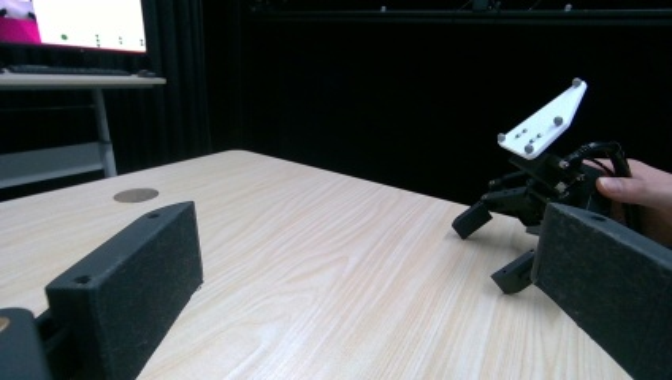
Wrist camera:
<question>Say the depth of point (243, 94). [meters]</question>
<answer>About 1.566 m.</answer>
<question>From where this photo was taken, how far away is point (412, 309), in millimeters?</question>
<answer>Somewhere near 263 mm.</answer>
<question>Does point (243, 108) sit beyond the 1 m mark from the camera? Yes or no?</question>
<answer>yes</answer>
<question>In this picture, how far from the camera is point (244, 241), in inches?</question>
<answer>The camera is 13.3 in from point (244, 241).</answer>
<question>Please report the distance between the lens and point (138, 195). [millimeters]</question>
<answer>Somewhere near 424 mm.</answer>
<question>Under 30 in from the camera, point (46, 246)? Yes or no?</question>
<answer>yes</answer>
